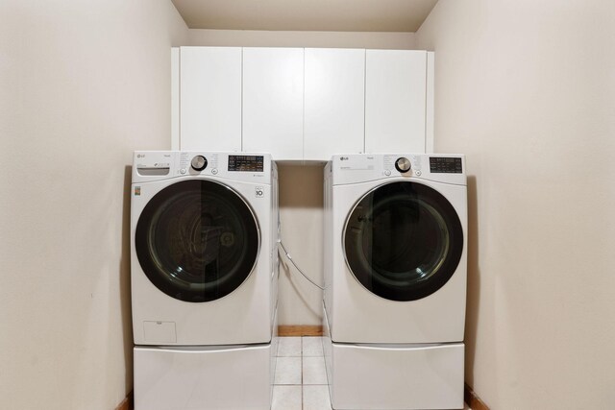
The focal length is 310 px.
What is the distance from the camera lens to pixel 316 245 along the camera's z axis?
7.88ft

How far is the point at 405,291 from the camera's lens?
147 cm

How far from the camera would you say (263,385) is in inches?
58.2

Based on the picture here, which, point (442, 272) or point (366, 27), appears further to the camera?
point (366, 27)

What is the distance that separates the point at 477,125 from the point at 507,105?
0.78 feet

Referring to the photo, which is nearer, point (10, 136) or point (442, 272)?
point (10, 136)

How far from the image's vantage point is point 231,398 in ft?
4.83

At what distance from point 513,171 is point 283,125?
1314mm

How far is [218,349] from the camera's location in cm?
147

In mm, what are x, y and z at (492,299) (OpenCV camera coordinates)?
(845, 430, 1414)

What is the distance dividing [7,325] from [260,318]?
90 centimetres

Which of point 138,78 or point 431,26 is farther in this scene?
point 431,26

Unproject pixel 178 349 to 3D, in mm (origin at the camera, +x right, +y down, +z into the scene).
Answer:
(-614, 685, 1472)

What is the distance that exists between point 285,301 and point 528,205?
5.77 feet

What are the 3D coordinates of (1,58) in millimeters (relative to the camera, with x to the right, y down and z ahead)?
(-871, -418, 881)

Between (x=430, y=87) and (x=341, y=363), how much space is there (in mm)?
1754

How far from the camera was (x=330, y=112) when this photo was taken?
6.66ft

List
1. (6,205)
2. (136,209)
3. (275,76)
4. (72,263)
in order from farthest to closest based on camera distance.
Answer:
(275,76)
(136,209)
(72,263)
(6,205)

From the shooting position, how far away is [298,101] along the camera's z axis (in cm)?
202

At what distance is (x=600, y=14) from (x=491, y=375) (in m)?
1.44

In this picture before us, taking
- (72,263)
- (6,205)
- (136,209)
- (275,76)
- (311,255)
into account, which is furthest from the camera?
(311,255)

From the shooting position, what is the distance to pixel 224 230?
146 centimetres

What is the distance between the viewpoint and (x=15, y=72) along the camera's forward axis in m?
0.92
